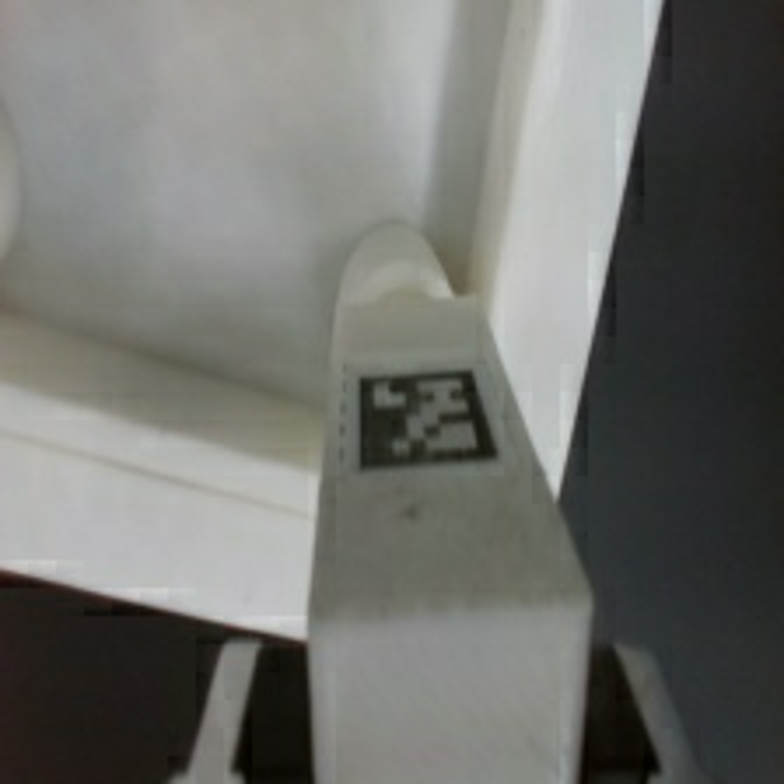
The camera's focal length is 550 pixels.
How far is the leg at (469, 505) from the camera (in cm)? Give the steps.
Actual size ≈ 3.0 cm
Opposite edges: (320, 505), (554, 505)
Size in pixels = 554 − 320 = 234 px
Distance = focal length × actual size / size in pixels = 550 × 3.0 / 234 = 7.1 cm
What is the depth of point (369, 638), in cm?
6.1
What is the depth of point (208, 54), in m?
0.14
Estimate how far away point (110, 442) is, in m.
0.13
